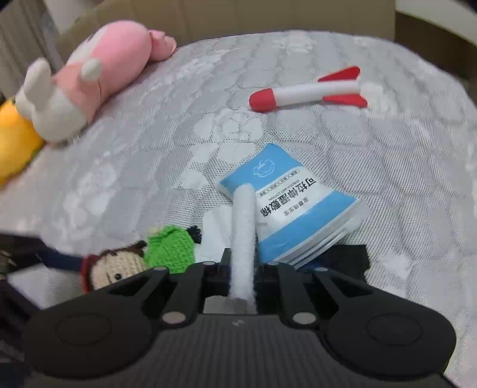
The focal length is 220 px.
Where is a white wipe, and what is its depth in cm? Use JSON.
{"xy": [244, 195], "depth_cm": 16.3}
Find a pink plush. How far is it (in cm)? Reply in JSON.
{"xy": [111, 58], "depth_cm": 36.4}
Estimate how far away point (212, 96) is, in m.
0.352
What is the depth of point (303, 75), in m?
0.341
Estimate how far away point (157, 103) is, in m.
0.385
